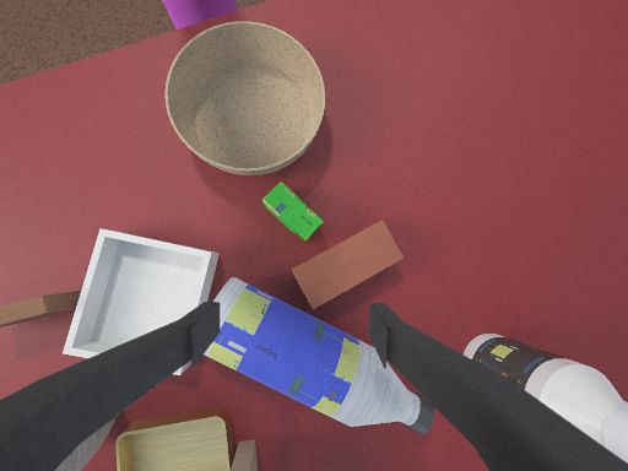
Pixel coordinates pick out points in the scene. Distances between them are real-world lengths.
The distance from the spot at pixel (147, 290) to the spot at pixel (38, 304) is 7.6 centimeters.
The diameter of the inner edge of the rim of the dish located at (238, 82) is 14.1 centimeters.
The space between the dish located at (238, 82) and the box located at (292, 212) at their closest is 1.4 centimeters.
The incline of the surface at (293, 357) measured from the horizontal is 7 degrees.
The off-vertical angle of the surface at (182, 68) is 6 degrees.
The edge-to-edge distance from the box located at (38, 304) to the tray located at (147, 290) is 1.1 centimeters.
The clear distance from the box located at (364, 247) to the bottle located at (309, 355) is 0.5 centimeters.
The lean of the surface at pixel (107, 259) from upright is 1 degree.
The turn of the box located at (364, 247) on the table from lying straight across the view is 29 degrees.
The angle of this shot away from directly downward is 7 degrees.
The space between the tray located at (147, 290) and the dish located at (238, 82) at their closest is 7.6 centimeters.
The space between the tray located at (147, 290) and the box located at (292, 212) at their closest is 6.6 centimeters.
